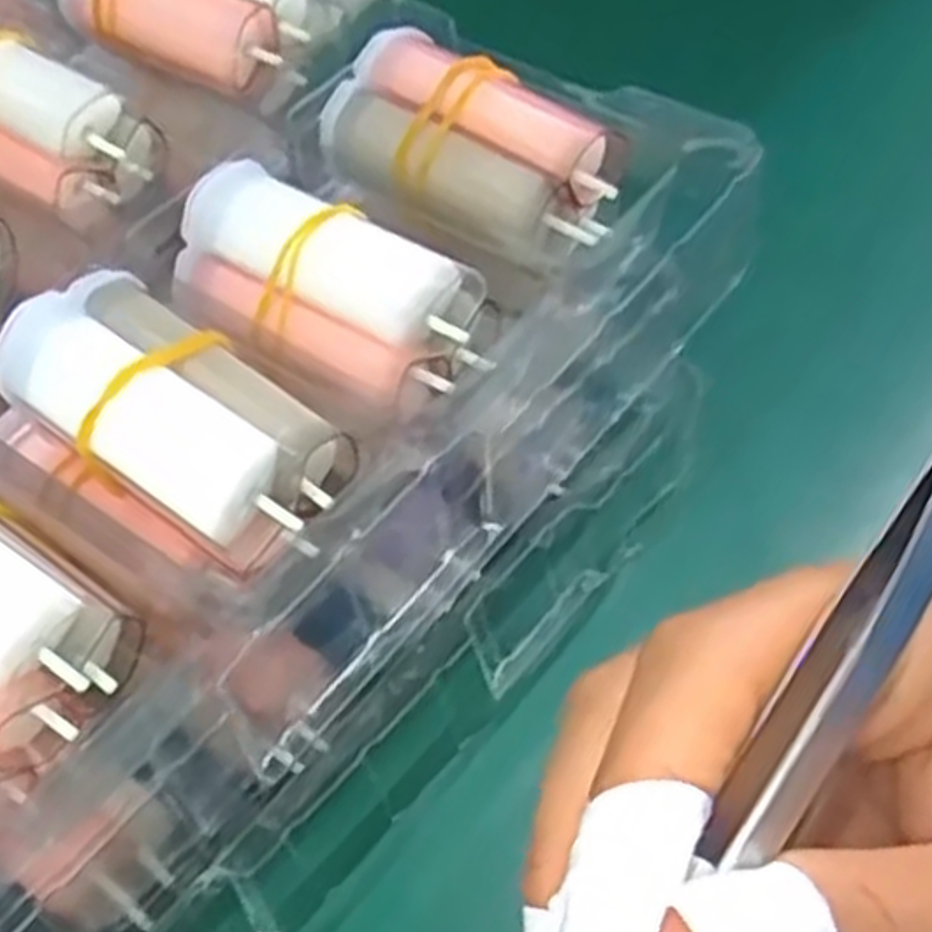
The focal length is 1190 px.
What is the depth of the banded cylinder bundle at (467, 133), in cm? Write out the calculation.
Edge pixels: (333, 90), (601, 232)
True size ≈ 6.9 cm
Size in the image = √((601 − 333)² + (232 − 90)²) = 303 px
Distance from the camera = focal length × true size ÷ size in the image = 1190 × 6.9 ÷ 303 = 27.1 cm
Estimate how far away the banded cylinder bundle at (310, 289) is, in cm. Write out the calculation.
Edge pixels: (184, 206), (480, 361)
True size ≈ 6.9 cm
Size in the image = √((480 − 184)² + (361 − 206)²) = 334 px
Distance from the camera = focal length × true size ÷ size in the image = 1190 × 6.9 ÷ 334 = 24.6 cm
